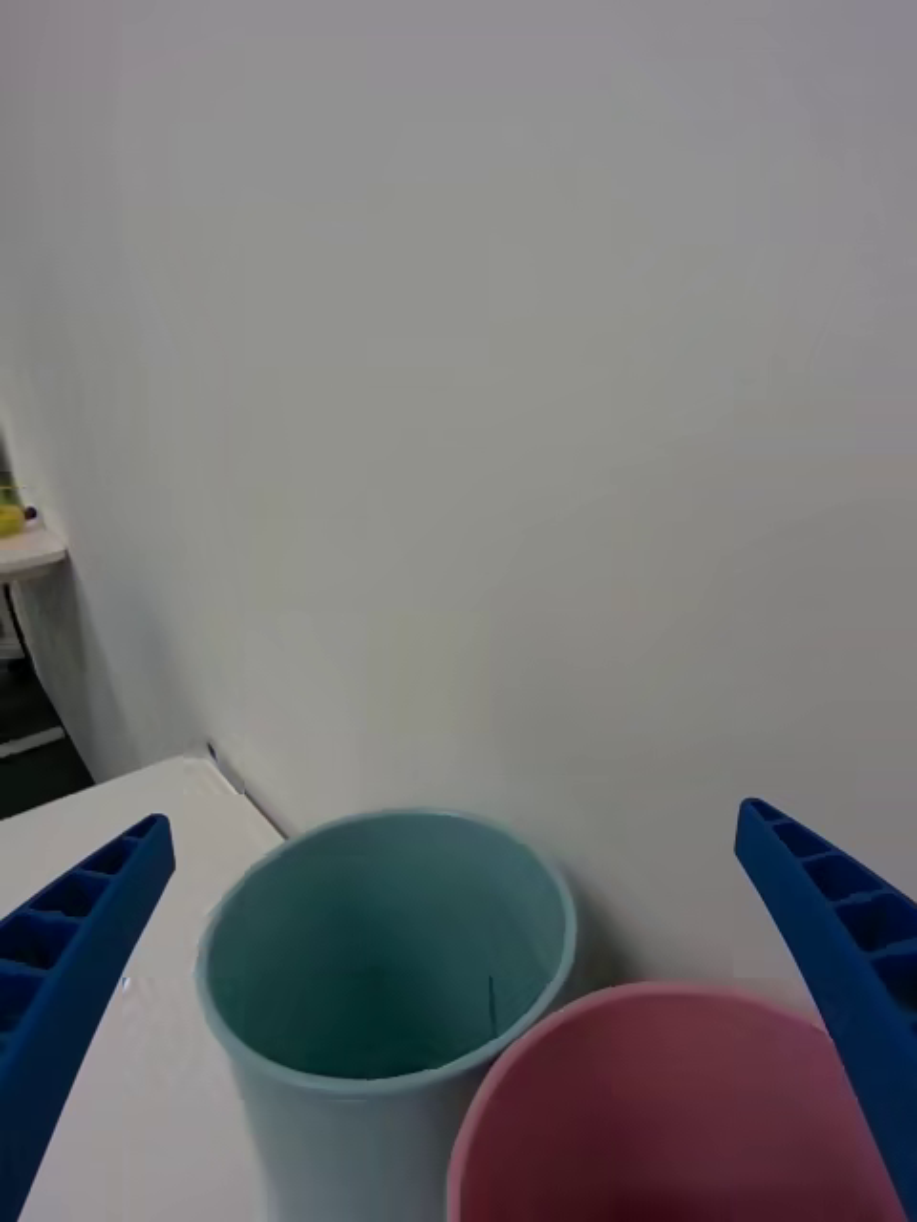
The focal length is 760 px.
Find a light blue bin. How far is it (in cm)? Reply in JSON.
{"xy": [354, 1007], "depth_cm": 42.3}
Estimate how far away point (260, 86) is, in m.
0.42
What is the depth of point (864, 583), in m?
0.22
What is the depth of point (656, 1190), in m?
0.30
